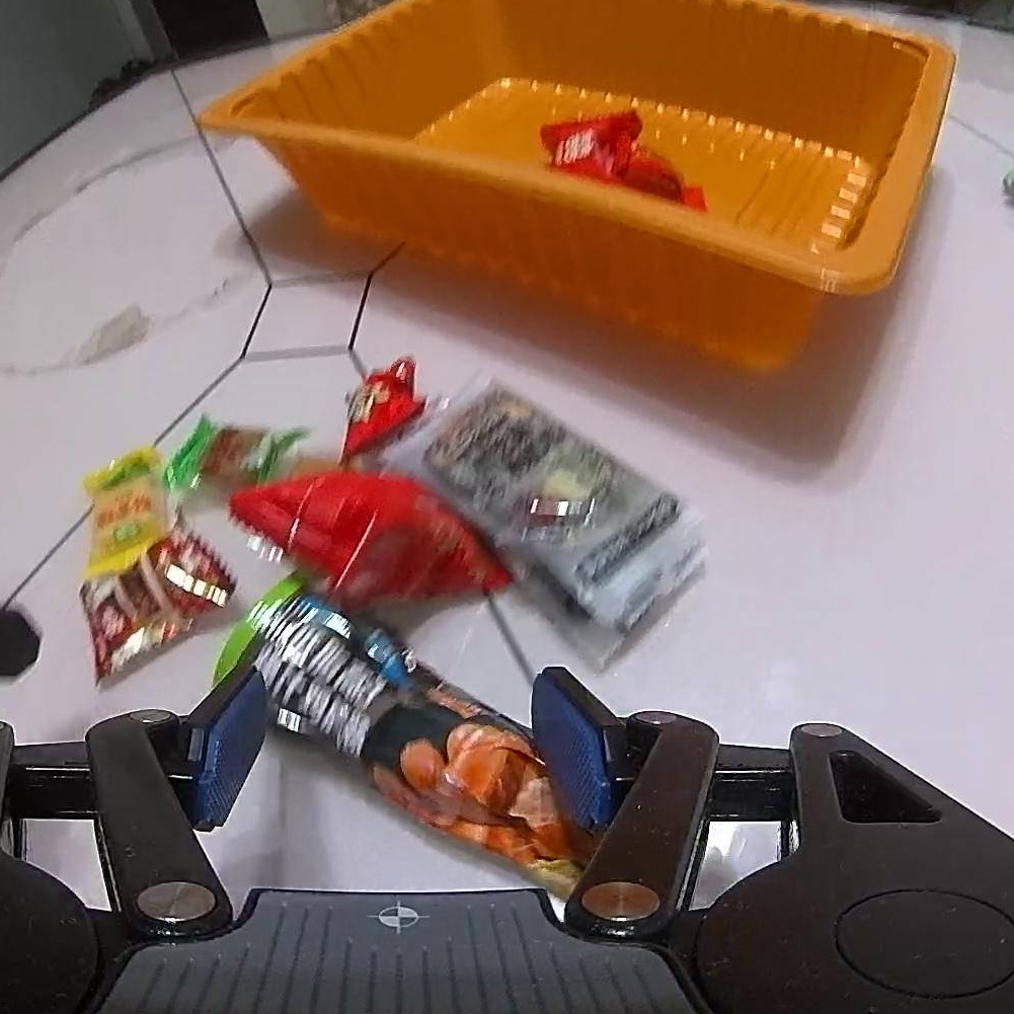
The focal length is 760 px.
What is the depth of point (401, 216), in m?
0.290
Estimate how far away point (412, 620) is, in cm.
20.8
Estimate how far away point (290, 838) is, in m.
0.178
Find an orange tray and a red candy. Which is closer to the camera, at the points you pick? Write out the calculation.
Orange tray: at (801, 118), depth ≈ 29.0 cm
Red candy: at (385, 538), depth ≈ 17.8 cm
Comparison: 17.8 < 29.0
Answer: red candy
